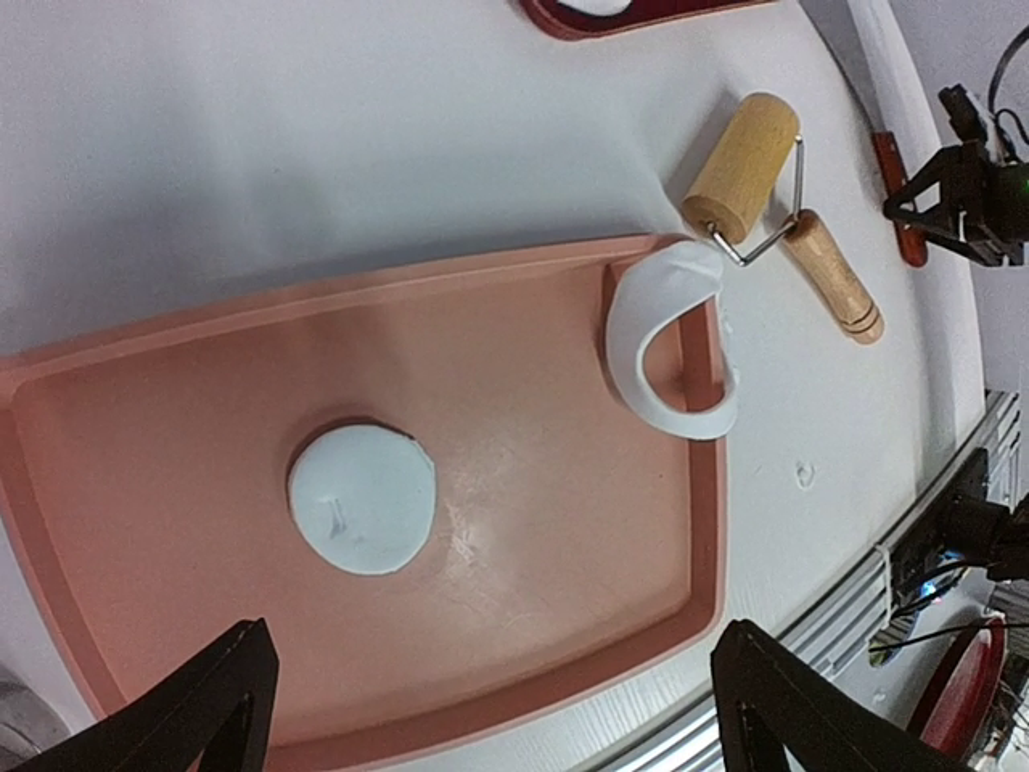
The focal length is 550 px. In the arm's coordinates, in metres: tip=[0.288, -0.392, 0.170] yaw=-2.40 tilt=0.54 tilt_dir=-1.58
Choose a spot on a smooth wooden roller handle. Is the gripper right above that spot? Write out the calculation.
Smooth wooden roller handle: at (812, 248)
Spot straight below the gripper: (378, 481)
Error right in the image ≈ 0.253 m
Error up in the image ≈ 0.115 m
Image right, in the arm's axes = (cos(yaw), sin(yaw)) = (cos(-2.40), sin(-2.40)) = (-0.737, -0.675)
Image up, in the arm's axes = (-sin(yaw), cos(yaw)) = (0.675, -0.737)
Move = error right × image right + error up × image up = 0.253 × (-0.737, -0.675) + 0.115 × (0.675, -0.737) = (-0.109, -0.256) m
Target = tip + move = (0.288, -0.392) + (-0.109, -0.256) = (0.179, -0.648) m
Distance to move = √((-0.109)² + (-0.256)²) = 0.278 m
Lined up (within 0.02 m)? 0.278 ≥ 0.02, so no
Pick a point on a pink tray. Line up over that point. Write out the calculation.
Pink tray: at (569, 566)
Spot straight below the gripper: (378, 481)
Error right in the image ≈ 0.094 m
Error up in the image ≈ -0.055 m
Image right, in the arm's axes = (cos(yaw), sin(yaw)) = (cos(-2.40), sin(-2.40)) = (-0.737, -0.675)
Image up, in the arm's axes = (-sin(yaw), cos(yaw)) = (0.675, -0.737)
Move = error right × image right + error up × image up = 0.094 × (-0.737, -0.675) + (-0.055) × (0.675, -0.737) = (-0.106, -0.023) m
Target = tip + move = (0.288, -0.392) + (-0.106, -0.023) = (0.182, -0.415) m
Distance to move = √((-0.106)² + (-0.023)²) = 0.108 m
Lined up to begin with (within 0.02 m)? 0.108 ≥ 0.02, so no
